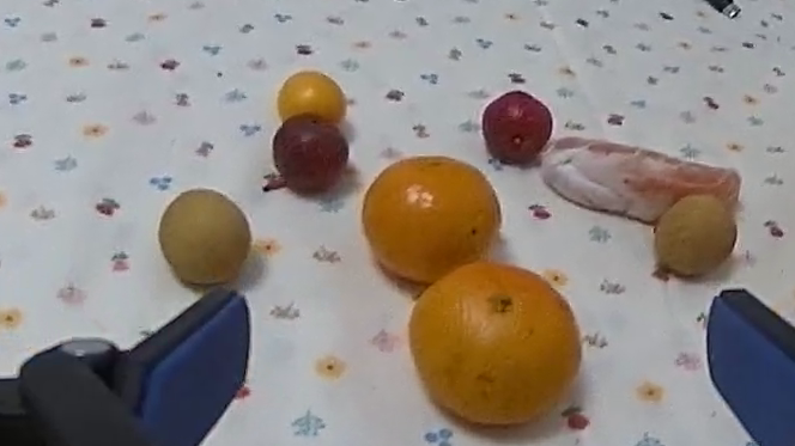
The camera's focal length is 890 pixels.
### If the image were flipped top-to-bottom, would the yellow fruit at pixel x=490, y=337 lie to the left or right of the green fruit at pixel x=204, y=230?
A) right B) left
A) right

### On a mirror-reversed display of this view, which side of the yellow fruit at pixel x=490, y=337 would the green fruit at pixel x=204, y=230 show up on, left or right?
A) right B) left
A) right

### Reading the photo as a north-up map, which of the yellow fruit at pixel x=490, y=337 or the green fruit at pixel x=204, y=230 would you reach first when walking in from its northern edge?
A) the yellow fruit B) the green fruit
B) the green fruit

